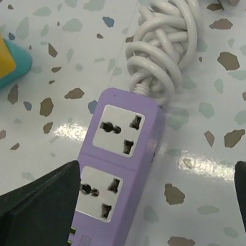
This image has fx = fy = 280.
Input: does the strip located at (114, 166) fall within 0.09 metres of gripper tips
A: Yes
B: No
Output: A
